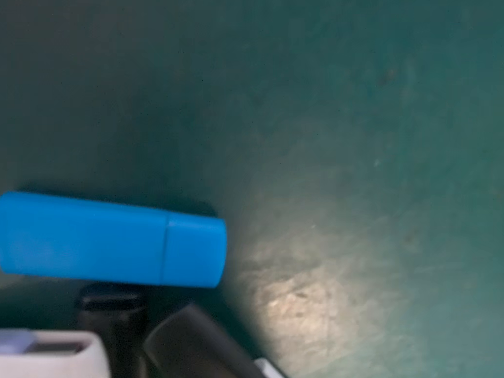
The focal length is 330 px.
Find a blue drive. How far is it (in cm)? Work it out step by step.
Location: (48, 235)
Edge pixels: (99, 280), (106, 202)
Size in the image = √((106 - 99)² + (280 - 202)²) = 78 px
Physical size ≈ 1.7 cm
Distance from the camera = focal length · physical size / size in the image = 330 · 1.7 / 78 = 7.2 cm
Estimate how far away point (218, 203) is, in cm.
8.3
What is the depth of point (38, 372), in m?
0.080
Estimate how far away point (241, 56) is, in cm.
7.2
